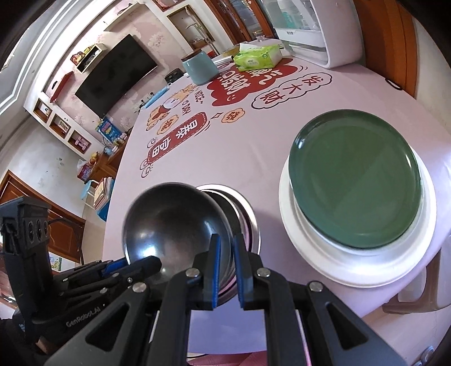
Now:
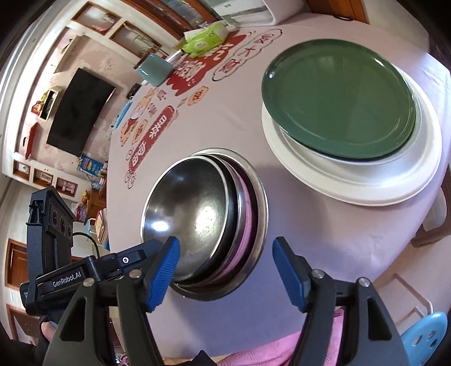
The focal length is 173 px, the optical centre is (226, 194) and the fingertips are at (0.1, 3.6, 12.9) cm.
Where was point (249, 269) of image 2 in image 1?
[225, 300]
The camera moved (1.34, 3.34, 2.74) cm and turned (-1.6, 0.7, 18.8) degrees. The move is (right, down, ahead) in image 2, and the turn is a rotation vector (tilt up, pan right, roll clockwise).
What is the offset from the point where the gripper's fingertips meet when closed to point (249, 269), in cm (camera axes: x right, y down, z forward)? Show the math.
Match in image 1: (225, 300)
Lens distortion: too large to triangulate
Depth: about 11.4 cm
Right of the camera: about 1.7 cm
Down from the camera: about 5.4 cm
From the fingertips = (right, down, depth) - fingertips = (1.7, 5.4, 11.4) - (0.1, 3.6, 12.9) = (1.6, 1.8, -1.5) cm
Between the fingers? maybe
